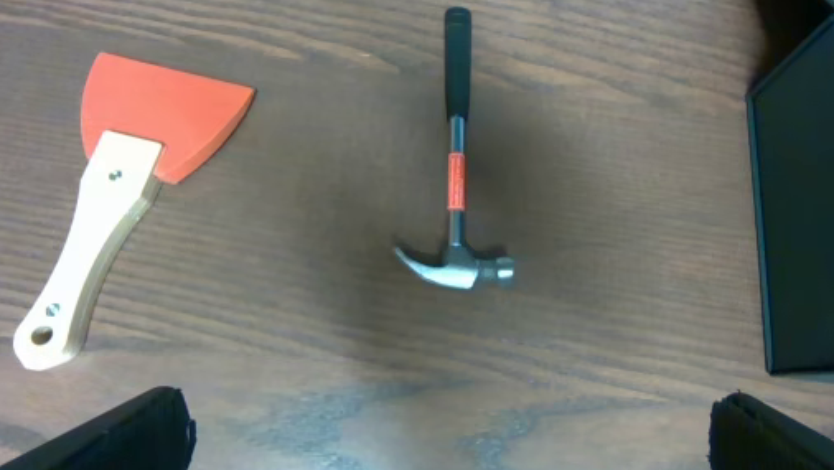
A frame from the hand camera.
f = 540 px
[request] To slide the orange scraper away from the centre of the photo, which side of it should you push on, left or right?
[reply] Right
[request] Which border of the frame, left or right, lies furthest from the orange scraper?
[reply] Right
